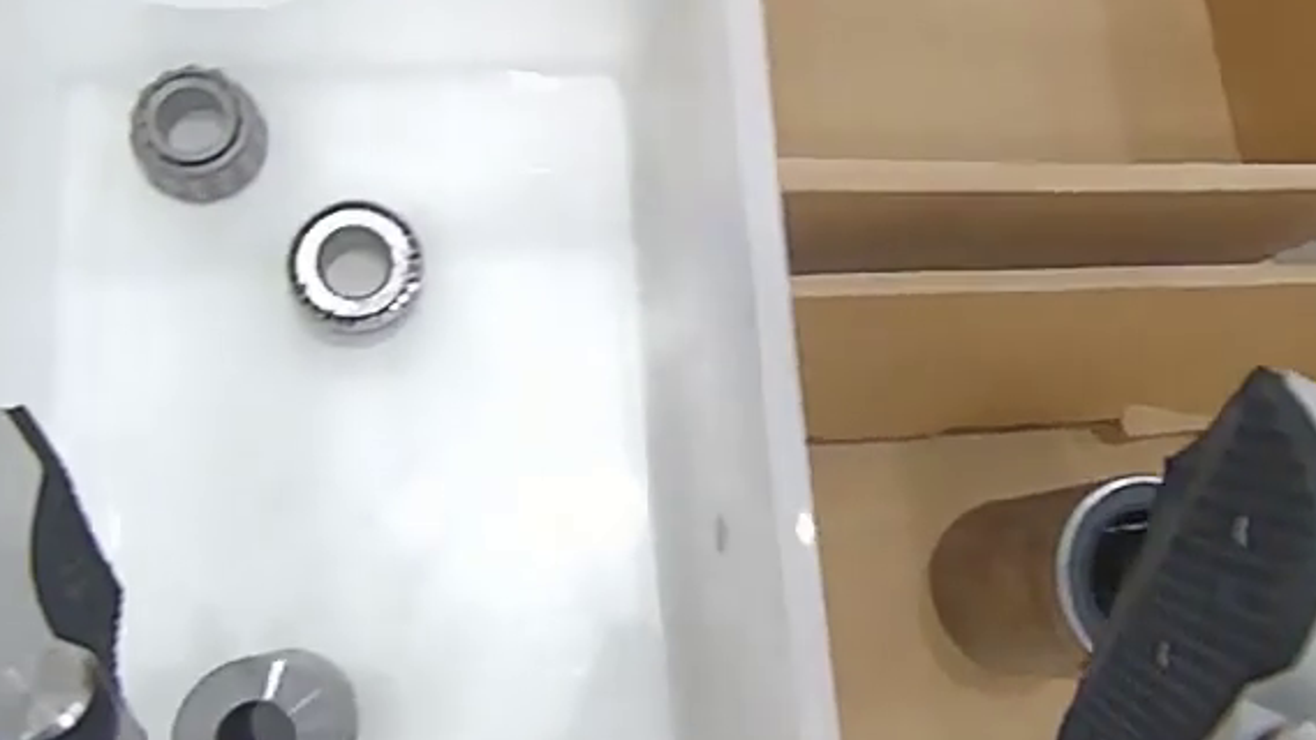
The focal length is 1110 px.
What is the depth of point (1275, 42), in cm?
35.2
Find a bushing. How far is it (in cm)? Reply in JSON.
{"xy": [267, 738], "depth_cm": 25.8}
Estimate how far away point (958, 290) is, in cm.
27.5
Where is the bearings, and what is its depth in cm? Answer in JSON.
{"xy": [202, 130], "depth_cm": 32.4}
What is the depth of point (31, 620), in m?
0.091
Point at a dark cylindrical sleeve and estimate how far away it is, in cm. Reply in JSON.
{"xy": [1014, 581], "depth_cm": 28.3}
